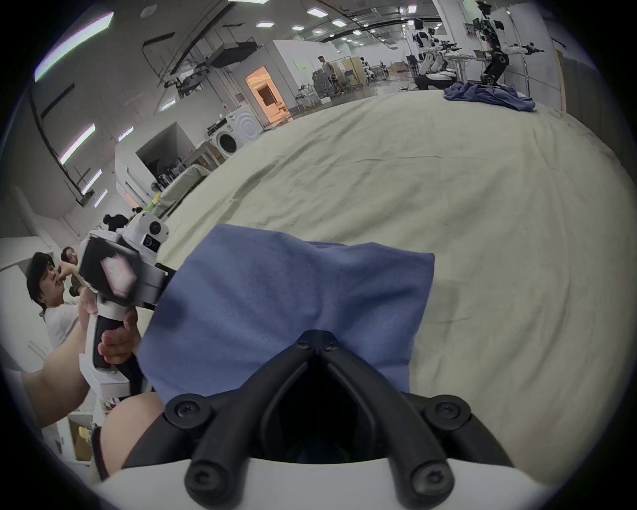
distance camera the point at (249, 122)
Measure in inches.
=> I'd estimate 91.0 inches.
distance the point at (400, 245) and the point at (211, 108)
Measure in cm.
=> Approximately 860.1 centimetres.
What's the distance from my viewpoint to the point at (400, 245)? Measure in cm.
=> The point at (400, 245) sits about 13.8 centimetres away.
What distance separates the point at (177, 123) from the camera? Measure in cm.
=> Somewhere near 430.1 centimetres.
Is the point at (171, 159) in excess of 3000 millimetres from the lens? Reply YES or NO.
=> YES.
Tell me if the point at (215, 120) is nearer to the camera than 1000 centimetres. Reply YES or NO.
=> YES.
